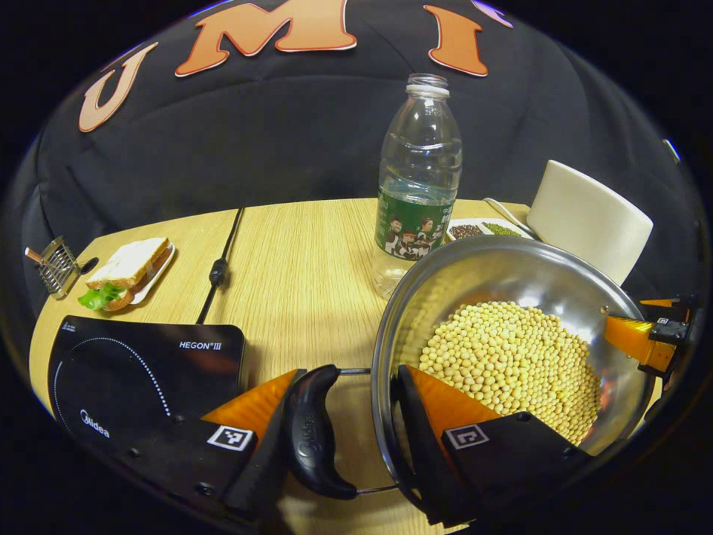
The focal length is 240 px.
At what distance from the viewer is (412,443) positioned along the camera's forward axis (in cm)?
6.9

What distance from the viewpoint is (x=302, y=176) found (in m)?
0.406

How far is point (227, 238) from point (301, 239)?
0.390ft

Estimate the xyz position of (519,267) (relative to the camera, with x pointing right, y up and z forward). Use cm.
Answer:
(15.6, 0.1, 18.9)

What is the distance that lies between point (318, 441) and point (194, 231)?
408mm

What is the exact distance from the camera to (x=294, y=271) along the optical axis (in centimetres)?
26.4

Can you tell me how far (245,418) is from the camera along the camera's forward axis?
7.4 centimetres

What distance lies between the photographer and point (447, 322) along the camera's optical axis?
0.644 ft

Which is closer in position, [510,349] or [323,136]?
[510,349]

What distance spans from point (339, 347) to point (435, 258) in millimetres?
113

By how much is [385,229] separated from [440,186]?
0.189 ft

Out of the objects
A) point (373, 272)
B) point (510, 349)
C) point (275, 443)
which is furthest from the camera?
point (373, 272)

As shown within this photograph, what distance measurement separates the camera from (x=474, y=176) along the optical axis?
0.405m

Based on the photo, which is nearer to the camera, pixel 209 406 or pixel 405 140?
pixel 209 406

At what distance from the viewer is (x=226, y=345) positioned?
133 millimetres

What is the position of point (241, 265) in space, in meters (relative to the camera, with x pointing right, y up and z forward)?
(-0.142, 0.003, 0.269)

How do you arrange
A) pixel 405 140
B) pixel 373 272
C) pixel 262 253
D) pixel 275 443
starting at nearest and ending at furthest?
1. pixel 275 443
2. pixel 405 140
3. pixel 373 272
4. pixel 262 253

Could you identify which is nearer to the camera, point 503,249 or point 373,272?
point 503,249

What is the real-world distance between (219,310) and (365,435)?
0.191 m

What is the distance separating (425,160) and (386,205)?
0.162ft

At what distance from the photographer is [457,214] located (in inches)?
14.99

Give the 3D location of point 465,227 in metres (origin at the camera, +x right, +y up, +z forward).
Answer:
(0.168, 0.071, 0.335)

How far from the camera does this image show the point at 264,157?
1.186 feet
